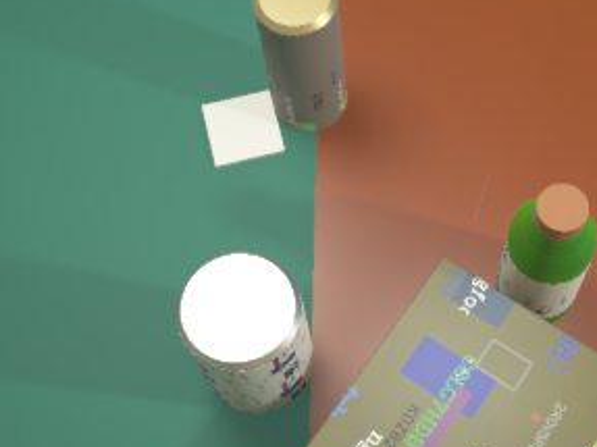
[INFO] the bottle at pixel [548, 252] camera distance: 0.657 metres.
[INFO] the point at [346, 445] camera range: 0.676 metres.
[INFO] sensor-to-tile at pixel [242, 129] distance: 0.827 metres.
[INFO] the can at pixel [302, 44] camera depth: 0.716 metres.
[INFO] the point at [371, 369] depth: 0.694 metres.
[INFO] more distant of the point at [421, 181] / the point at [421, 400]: The point at [421, 181].
